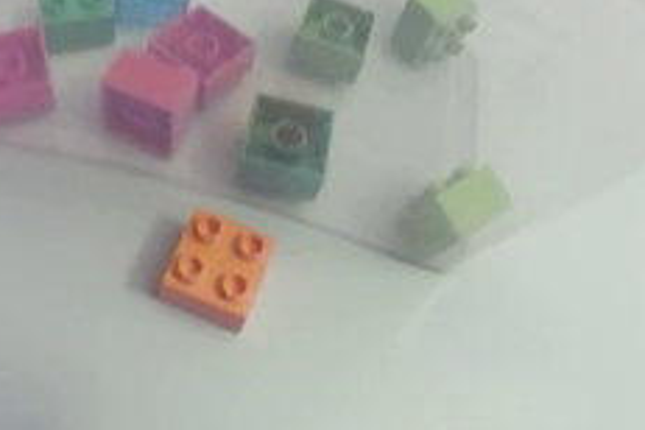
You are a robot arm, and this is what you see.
how wide would u say the orange brick @ (216, 269) is
No need to be exact. -> It's about 3 cm across.
What is the distance between the camera and the orange brick @ (216, 269)? No need to be exact. -> Maybe 22 cm.
